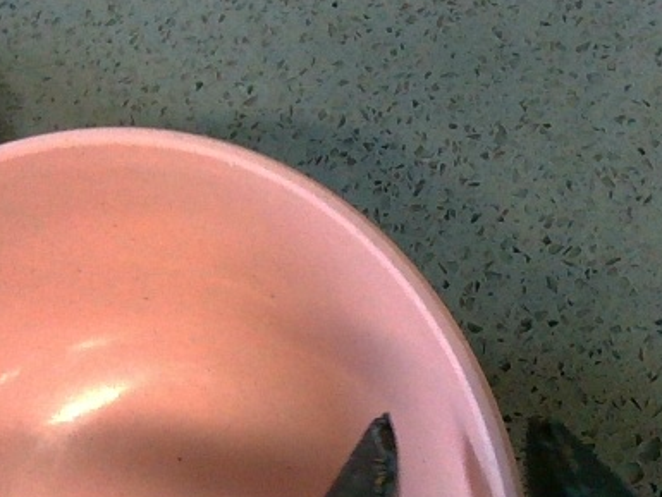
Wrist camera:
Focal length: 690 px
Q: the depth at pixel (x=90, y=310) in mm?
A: Somewhere near 141 mm.
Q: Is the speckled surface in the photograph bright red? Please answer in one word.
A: No.
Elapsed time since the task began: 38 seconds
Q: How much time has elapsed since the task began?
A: The elapsed time is 38 seconds.
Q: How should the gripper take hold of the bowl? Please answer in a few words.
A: Grasp the rim gently.
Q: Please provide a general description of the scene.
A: A smooth, glossy pink bowl rests on a greyish-green surface covered in dark speckles, with only part of the bowl in view. Light reflects from its interior, and dark tips, likely those of the gripper, appear along the lower edge of the image.
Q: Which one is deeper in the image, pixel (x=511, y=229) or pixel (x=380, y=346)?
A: Farther: pixel (x=511, y=229)
